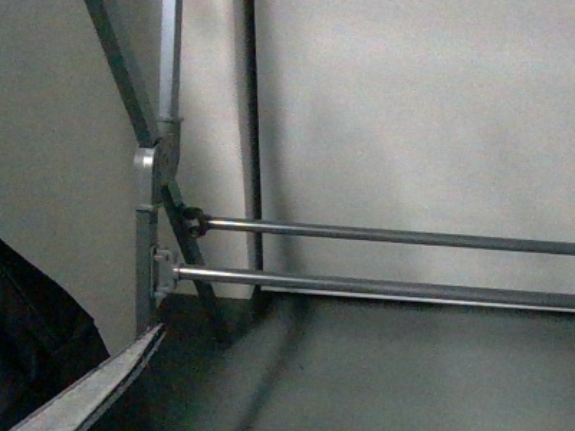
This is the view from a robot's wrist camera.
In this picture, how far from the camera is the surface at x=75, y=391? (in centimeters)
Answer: 7.9
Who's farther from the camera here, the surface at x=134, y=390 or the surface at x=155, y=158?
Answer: surface at x=155, y=158
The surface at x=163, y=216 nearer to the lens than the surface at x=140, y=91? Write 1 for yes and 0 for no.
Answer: 0
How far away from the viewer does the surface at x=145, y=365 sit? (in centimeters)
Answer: 8.8
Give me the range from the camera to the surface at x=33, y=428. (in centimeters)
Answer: 7.7
